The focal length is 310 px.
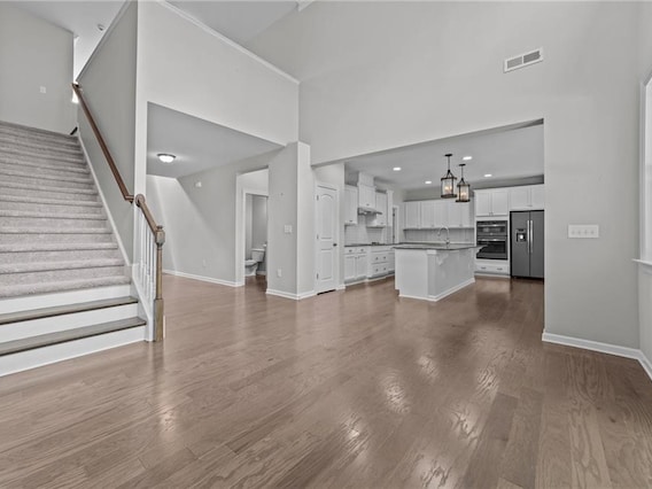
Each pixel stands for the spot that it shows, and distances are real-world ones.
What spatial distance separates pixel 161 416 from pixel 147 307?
1.53 meters

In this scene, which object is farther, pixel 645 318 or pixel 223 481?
pixel 645 318

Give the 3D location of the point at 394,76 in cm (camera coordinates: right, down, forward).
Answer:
(90, -224, 422)

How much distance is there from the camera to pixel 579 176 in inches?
117

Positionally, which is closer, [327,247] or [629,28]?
[629,28]

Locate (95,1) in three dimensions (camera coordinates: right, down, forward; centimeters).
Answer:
(-391, -412, 513)

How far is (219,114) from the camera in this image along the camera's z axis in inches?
162

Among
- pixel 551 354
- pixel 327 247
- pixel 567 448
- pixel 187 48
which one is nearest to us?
pixel 567 448

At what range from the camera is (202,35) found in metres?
3.89

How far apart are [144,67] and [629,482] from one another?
4.80m

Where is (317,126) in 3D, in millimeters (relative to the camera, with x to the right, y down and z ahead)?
(-152, -1928, 5127)

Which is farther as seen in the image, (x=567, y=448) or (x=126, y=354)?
(x=126, y=354)

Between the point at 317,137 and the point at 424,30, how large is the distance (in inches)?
79.3

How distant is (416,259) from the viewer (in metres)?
5.21

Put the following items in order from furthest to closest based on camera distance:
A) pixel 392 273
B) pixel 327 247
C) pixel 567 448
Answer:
pixel 392 273 → pixel 327 247 → pixel 567 448

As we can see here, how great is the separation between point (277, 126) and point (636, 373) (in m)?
4.90

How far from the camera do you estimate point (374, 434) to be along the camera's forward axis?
1627mm

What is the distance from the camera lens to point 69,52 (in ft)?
19.5

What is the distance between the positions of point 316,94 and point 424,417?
190 inches

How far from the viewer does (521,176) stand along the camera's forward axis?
841 centimetres

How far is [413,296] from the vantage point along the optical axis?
517 centimetres

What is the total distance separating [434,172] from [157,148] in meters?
6.22

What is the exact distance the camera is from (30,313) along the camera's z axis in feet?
8.18
